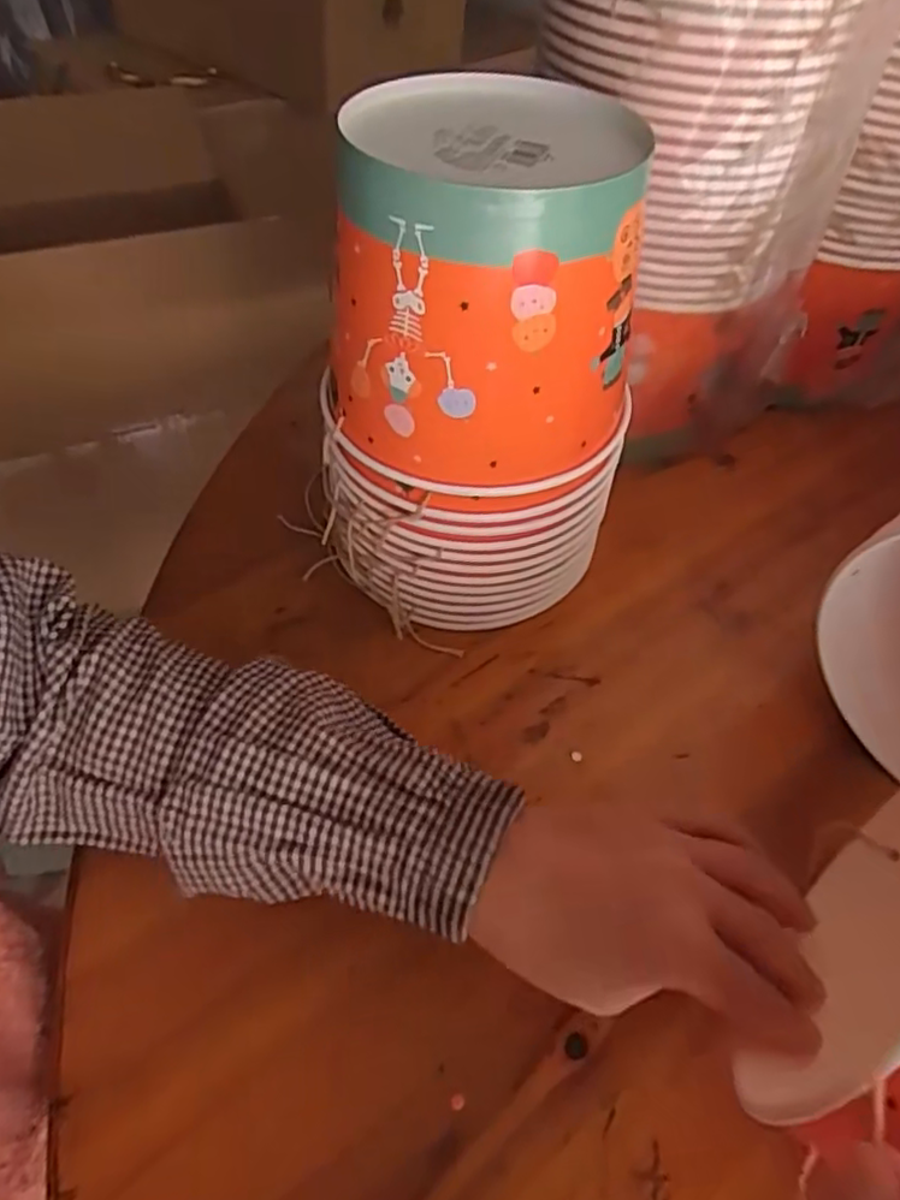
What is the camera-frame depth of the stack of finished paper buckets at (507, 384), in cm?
37.8
